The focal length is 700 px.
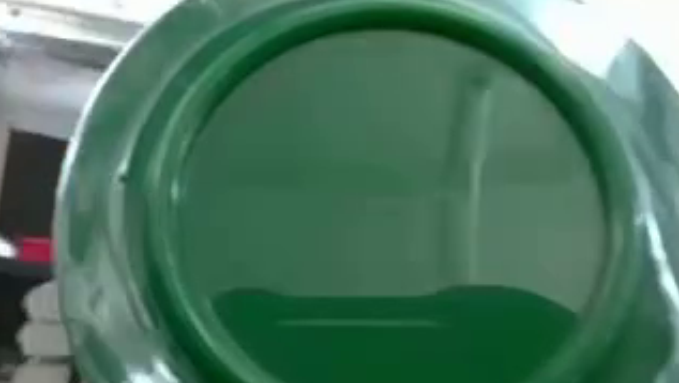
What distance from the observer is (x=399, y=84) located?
0.065 m

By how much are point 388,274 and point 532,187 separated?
0.015 m

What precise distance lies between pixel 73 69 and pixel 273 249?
5132 mm

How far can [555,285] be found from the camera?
0.061 m

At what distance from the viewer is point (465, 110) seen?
0.065m

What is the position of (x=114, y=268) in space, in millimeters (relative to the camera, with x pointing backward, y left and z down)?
(-60, 20, 7)

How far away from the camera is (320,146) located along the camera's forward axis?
0.064 m

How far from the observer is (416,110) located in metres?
0.065

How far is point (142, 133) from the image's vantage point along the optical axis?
0.063 metres

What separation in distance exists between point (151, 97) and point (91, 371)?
0.026 m

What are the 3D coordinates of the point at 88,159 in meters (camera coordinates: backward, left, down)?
(-0.064, 0.024, -0.003)

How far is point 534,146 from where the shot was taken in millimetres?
64

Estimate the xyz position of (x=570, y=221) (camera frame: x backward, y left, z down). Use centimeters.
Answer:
(-6.3, -2.0, 0.3)

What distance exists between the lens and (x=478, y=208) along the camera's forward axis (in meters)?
0.063

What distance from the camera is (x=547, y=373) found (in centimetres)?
5.9

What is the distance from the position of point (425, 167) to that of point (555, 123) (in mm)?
12
